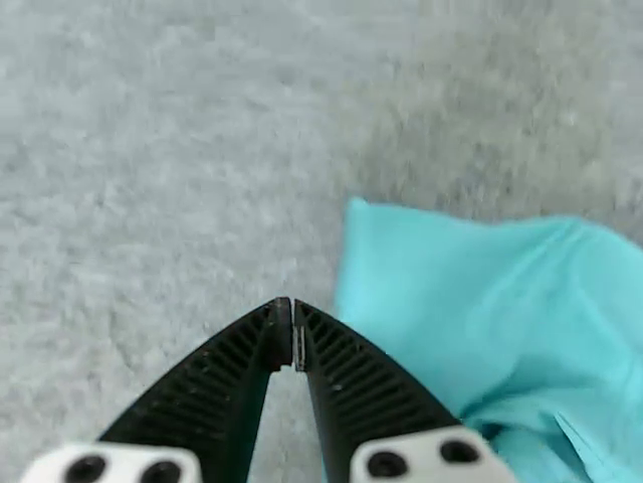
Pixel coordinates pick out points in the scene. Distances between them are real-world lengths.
how far is it point x=502, y=199 to point x=112, y=213 Answer: Roughly 17.2 centimetres
Point x=209, y=84 is how far from the camera? Answer: Roughly 19.3 centimetres
Camera distance of point x=112, y=213? Answer: Roughly 19.2 centimetres
What's the as-the-crow-flies distance from point x=409, y=102 to point x=209, y=109? Answer: Roughly 8.7 centimetres
How far back from the lens is point x=502, y=199? Answer: Roughly 20.9 centimetres
Judging from the image, how far is point x=293, y=31 from point x=52, y=37? Answer: Roughly 9.8 centimetres
What's the camera's distance to point x=293, y=31? Answer: Roughly 19.5 centimetres
How much distance separates the camera from point x=209, y=109? Answer: Roughly 19.3 centimetres
